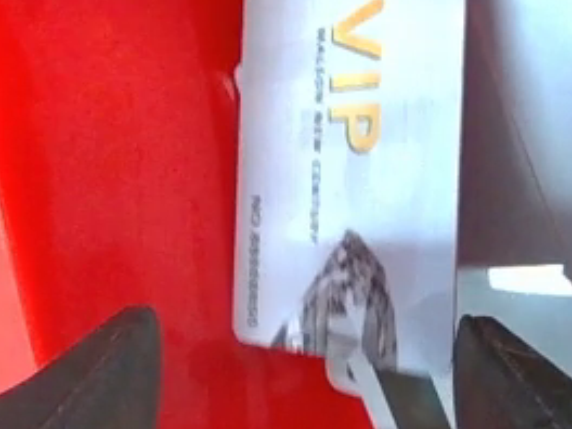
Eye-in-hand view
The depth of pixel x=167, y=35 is 0.18 m.
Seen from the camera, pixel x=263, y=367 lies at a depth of 0.19 m.
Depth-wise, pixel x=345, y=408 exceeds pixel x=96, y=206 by 0.03 m.
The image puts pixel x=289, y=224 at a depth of 0.18 m.
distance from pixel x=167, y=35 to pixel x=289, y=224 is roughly 0.04 m
